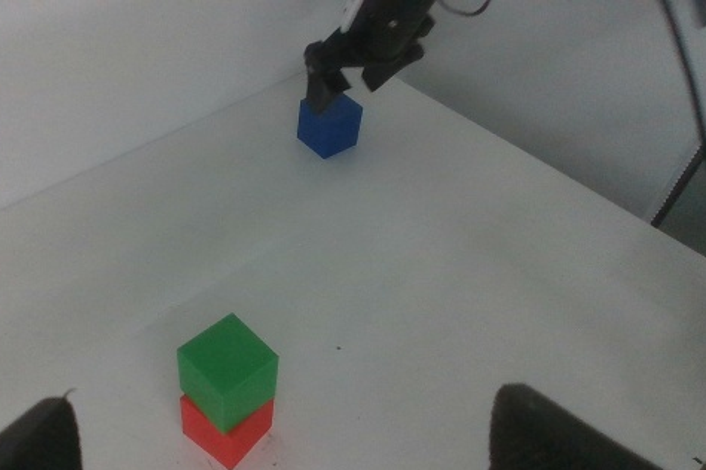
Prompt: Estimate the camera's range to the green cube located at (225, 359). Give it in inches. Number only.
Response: 17.8

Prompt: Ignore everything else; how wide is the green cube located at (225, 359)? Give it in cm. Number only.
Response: 6.5

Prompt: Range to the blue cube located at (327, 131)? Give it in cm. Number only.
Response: 73.5

